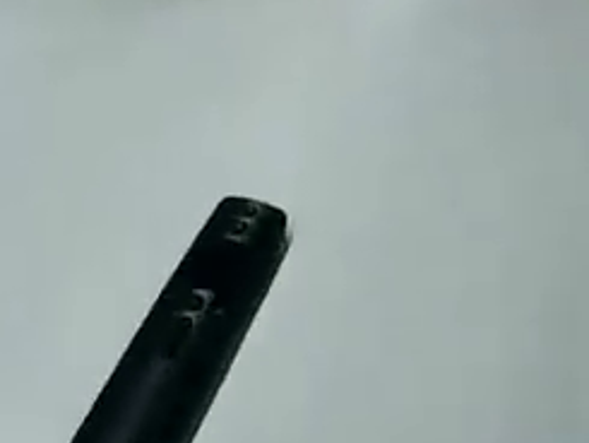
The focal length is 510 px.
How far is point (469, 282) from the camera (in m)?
0.238
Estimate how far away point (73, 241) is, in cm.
26.1
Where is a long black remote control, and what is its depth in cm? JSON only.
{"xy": [138, 432], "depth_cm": 18.1}
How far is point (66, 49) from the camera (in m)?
0.402
